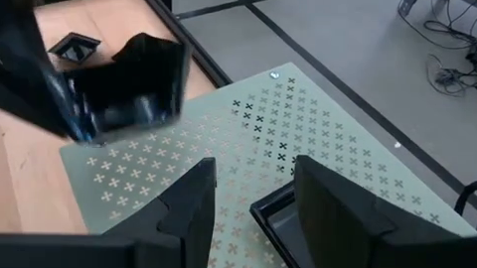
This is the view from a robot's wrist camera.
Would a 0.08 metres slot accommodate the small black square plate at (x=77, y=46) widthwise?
yes
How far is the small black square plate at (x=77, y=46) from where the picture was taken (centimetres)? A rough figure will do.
54
